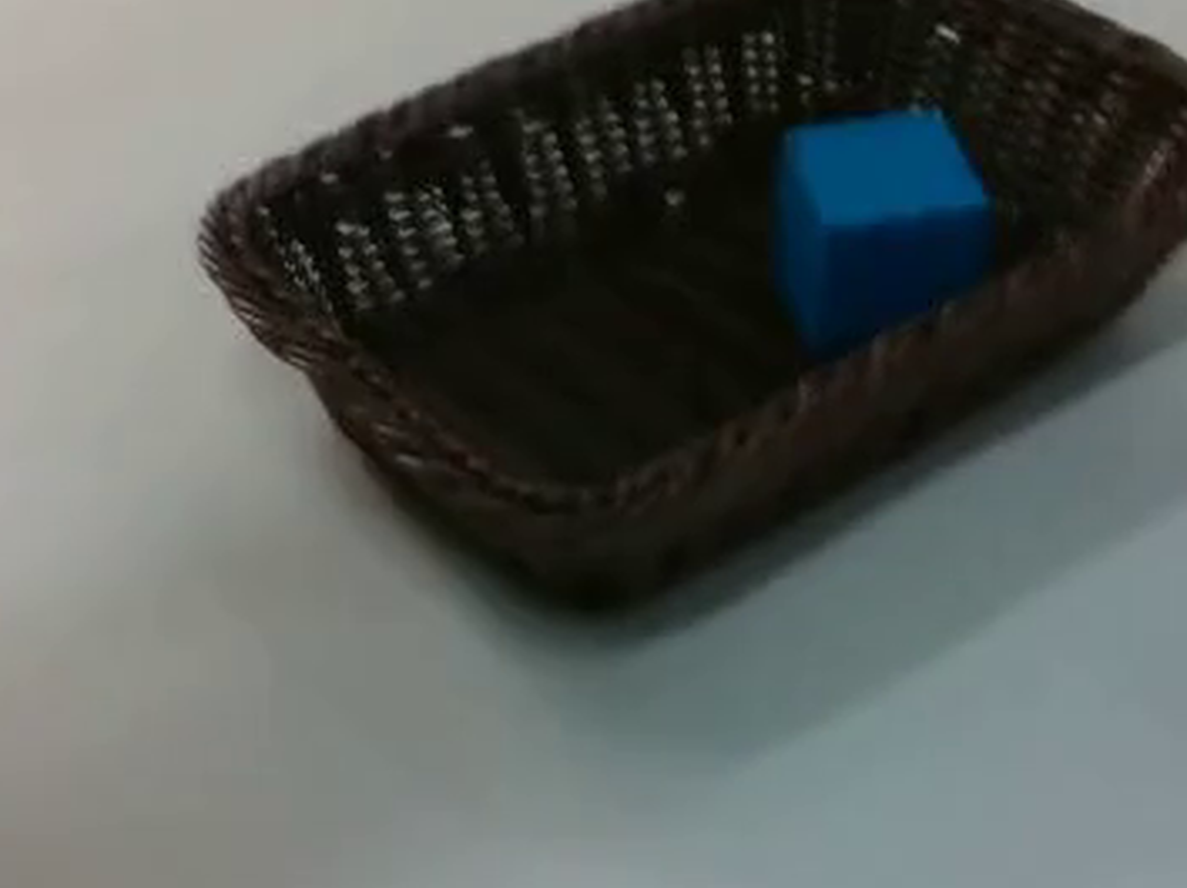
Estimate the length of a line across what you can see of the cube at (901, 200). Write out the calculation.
Actual size ≈ 6.6 cm
Edge pixels: (774, 262), (971, 167)
Apparent size = √((971 - 774)² + (262 - 167)²) = 219 px
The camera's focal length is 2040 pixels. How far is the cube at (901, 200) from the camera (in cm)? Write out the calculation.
Distance from the camera = focal length · actual size / apparent size = 2040 · 6.6 / 219 = 61.5 cm
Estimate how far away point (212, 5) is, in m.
0.825
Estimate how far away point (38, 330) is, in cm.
67.7
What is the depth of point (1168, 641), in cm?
56.4
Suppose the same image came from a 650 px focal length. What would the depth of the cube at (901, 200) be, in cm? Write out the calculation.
Distance from the camera = focal length · actual size / apparent size = 650 · 6.6 / 219 = 19.6 cm
